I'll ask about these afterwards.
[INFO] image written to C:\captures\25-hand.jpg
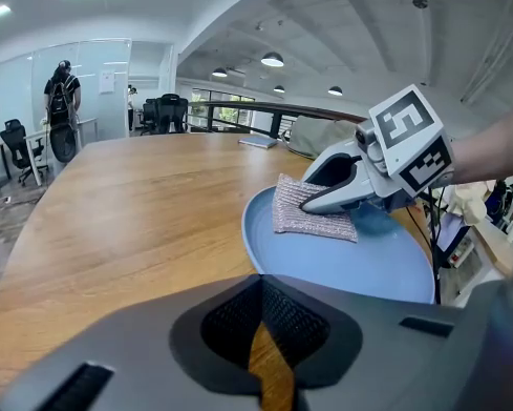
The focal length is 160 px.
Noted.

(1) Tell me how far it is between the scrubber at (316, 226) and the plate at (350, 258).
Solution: 59 millimeters
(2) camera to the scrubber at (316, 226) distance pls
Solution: 201 millimeters
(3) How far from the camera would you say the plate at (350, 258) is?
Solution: 163 millimeters
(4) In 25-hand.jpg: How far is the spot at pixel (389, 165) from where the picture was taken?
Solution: 113 millimeters
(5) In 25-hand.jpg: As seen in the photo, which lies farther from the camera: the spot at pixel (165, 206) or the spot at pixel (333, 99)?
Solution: the spot at pixel (333, 99)
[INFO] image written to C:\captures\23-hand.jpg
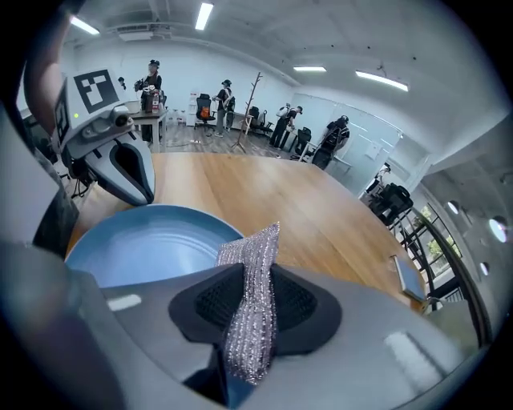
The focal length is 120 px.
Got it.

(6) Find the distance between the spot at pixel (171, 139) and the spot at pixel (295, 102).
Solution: 4387 millimeters
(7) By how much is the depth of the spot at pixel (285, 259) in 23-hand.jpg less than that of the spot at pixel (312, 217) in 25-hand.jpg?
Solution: 32 millimeters
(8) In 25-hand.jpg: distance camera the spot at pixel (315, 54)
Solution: 3249 millimeters
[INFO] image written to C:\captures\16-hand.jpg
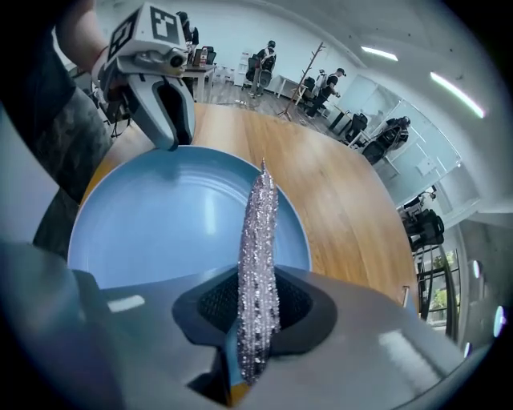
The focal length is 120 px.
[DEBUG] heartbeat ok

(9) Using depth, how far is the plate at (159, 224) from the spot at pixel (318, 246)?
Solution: 203 millimeters
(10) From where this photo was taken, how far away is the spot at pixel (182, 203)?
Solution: 127 millimeters
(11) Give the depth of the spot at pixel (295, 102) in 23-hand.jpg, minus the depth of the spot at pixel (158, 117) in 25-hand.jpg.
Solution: 1709 millimeters
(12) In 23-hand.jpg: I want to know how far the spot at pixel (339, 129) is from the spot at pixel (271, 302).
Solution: 2518 millimeters
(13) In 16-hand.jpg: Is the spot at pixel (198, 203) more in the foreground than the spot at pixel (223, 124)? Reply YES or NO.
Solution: YES
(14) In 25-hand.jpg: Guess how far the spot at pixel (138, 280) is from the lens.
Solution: 121 millimeters
